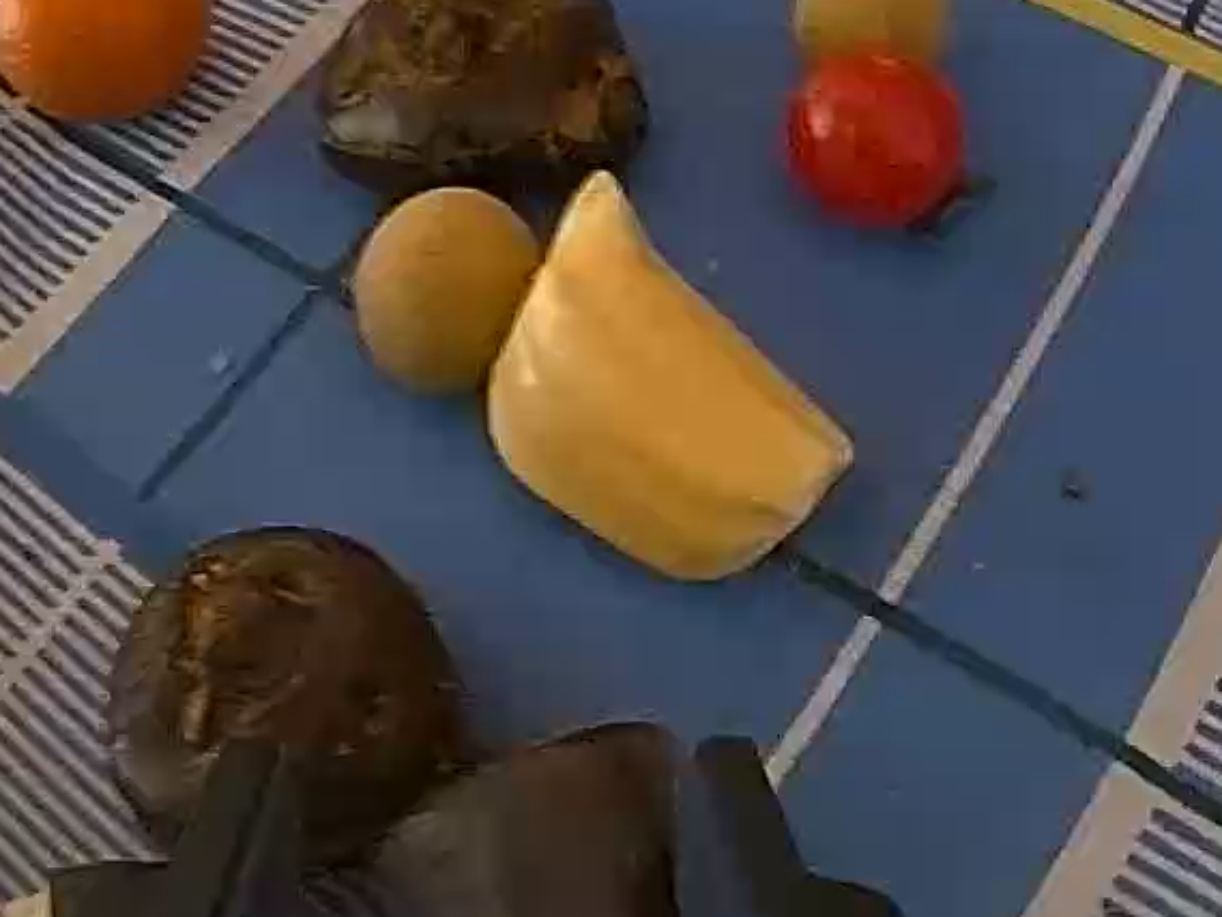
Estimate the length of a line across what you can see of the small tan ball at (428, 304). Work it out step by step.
True size ≈ 2.9 cm
Endpoints: (393, 381), (481, 192)
Size in pixels = √((481 − 393)² + (381 − 192)²) = 208 px
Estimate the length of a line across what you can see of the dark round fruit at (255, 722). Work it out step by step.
True size ≈ 4.3 cm
Endpoints: (142, 819), (415, 586)
Size in pixels = √((415 − 142)² + (819 − 586)²) = 359 px
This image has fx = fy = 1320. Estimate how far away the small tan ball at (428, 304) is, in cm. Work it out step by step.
Distance from the camera = focal length × true size / size in pixels = 1320 × 2.9 / 208 = 18.4 cm
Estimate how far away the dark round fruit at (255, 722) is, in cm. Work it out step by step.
Distance from the camera = focal length × true size / size in pixels = 1320 × 4.3 / 359 = 15.8 cm
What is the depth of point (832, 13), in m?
0.190
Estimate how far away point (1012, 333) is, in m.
0.176
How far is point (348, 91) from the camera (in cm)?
19.6
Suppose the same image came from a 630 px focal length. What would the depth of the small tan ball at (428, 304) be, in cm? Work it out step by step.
Distance from the camera = focal length × true size / size in pixels = 630 × 2.9 / 208 = 8.8 cm
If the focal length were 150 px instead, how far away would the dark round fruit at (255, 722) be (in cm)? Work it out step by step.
Distance from the camera = focal length × true size / size in pixels = 150 × 4.3 / 359 = 1.8 cm
